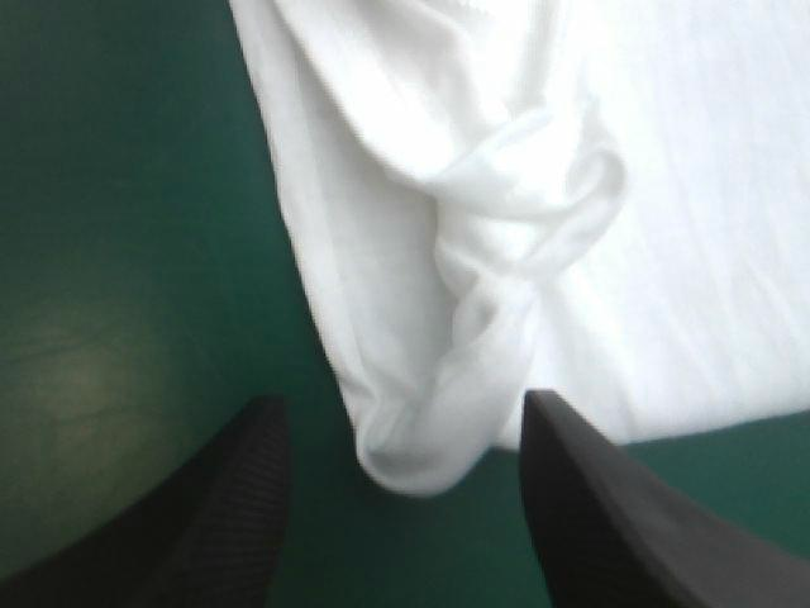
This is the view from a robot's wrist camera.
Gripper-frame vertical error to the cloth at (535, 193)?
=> Move 34 mm up.
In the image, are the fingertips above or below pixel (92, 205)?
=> In the image, the fingertips are below pixel (92, 205).
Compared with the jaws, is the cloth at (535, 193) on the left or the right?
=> Pretty sure it's right.
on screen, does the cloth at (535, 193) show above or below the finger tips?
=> The cloth at (535, 193) appears above the finger tips in the picture.
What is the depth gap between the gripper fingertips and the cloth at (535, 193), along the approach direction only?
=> 58 mm in the pointing direction.
